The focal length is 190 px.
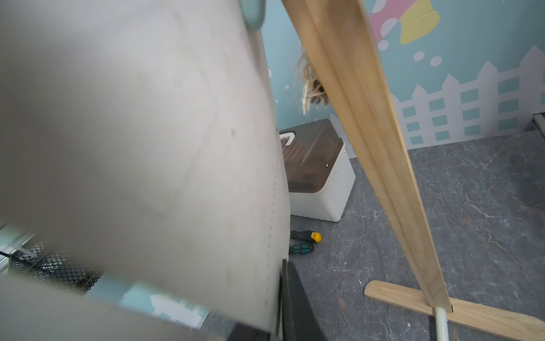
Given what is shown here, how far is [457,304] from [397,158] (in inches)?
12.84

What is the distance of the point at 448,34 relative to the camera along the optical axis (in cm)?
40.2

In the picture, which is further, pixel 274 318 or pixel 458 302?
pixel 458 302

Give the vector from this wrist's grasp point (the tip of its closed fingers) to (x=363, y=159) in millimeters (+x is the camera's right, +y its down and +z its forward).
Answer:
(62, -54, 38)

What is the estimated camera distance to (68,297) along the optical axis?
0.03 m

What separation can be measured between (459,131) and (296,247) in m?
0.53

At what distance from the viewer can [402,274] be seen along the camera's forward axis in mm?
360

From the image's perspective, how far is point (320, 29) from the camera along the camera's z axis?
8.3 cm

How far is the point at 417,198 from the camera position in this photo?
0.14 meters

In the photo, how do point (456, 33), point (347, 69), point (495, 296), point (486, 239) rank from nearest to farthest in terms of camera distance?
point (347, 69) → point (495, 296) → point (486, 239) → point (456, 33)

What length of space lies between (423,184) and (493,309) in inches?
9.74

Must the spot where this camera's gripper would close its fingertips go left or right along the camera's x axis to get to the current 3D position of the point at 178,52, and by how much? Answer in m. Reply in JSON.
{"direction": "left", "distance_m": 0.022}

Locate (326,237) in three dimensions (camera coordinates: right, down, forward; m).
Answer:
(0.138, 0.179, 0.507)

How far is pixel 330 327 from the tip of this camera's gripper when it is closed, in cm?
37.5

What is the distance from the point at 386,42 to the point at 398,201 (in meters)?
0.47

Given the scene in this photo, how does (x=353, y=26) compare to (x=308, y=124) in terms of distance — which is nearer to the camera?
(x=353, y=26)

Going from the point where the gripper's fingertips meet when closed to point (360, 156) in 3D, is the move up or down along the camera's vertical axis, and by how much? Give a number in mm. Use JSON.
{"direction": "up", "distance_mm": 56}

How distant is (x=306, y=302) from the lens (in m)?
0.07

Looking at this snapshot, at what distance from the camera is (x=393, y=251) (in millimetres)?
395

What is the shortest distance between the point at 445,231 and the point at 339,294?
23.7 cm

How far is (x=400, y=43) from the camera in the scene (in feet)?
1.47

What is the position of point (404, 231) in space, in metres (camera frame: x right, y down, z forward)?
(0.119, 0.057, 0.176)

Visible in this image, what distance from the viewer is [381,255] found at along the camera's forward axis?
40.2 cm

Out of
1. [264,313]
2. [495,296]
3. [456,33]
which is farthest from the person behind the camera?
[456,33]

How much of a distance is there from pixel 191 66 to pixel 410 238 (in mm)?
219

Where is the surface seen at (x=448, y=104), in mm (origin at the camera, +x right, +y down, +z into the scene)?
(441, -145, 484)

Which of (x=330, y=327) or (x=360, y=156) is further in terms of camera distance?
(x=330, y=327)
